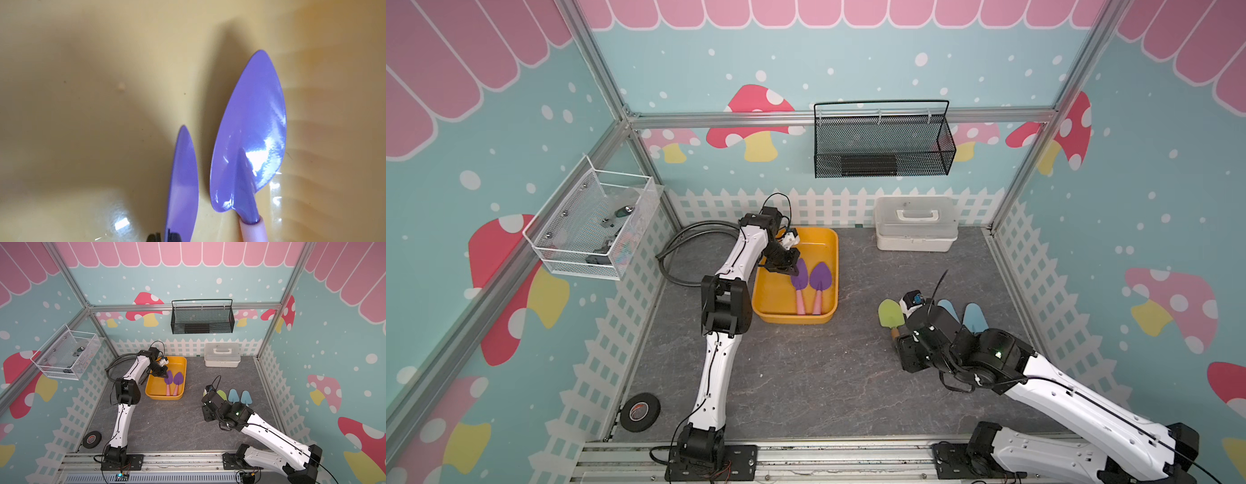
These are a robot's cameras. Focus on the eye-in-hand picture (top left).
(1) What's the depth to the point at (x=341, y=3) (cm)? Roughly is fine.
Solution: 12 cm
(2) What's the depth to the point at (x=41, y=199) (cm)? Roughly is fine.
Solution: 8 cm
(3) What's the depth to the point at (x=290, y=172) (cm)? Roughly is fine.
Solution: 17 cm
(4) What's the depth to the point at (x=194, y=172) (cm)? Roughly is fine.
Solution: 13 cm
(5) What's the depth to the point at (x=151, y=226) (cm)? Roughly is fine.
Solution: 12 cm
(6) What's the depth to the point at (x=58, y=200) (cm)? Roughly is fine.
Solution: 9 cm
